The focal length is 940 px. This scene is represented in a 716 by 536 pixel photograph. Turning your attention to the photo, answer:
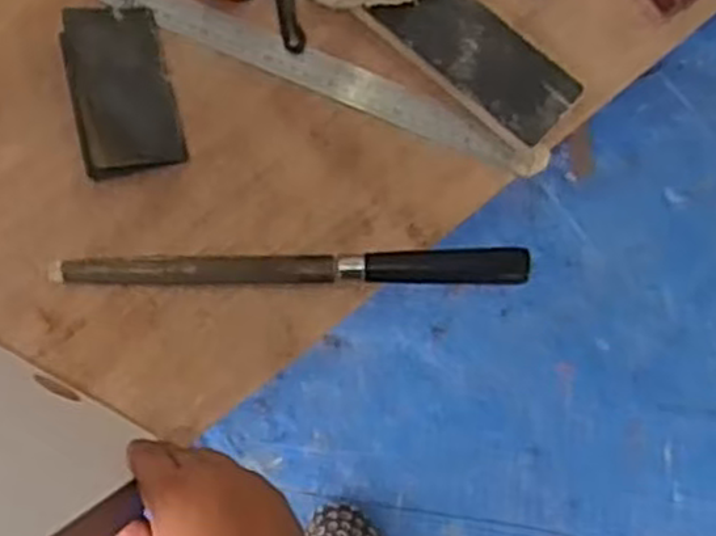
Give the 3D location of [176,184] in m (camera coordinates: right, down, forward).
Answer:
(-0.129, -0.059, 0.657)

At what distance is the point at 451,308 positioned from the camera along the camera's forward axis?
1277mm

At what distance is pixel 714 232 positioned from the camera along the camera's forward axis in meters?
1.328

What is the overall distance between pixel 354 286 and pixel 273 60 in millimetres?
172

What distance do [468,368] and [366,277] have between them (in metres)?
0.659

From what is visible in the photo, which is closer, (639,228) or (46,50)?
(46,50)

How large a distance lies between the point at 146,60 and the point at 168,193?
9.3 cm

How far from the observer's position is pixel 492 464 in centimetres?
125.8

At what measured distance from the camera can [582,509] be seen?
4.121 ft

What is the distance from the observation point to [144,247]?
646 millimetres

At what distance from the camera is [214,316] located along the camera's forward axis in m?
0.645

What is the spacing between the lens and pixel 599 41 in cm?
68.7

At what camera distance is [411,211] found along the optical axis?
26.19 inches

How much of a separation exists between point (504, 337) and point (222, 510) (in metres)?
0.843

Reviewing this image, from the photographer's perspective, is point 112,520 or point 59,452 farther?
point 59,452

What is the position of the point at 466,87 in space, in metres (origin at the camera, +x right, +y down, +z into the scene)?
(0.071, -0.122, 0.662)

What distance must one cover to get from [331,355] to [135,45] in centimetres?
68.5

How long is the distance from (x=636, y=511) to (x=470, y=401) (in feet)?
0.838

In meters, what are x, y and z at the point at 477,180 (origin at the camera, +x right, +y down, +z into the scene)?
(0.080, -0.059, 0.668)

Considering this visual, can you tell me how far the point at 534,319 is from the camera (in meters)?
1.289

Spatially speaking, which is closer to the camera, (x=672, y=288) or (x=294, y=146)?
(x=294, y=146)

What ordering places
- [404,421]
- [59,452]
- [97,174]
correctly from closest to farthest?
[59,452]
[97,174]
[404,421]

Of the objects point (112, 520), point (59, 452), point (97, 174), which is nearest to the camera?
point (112, 520)
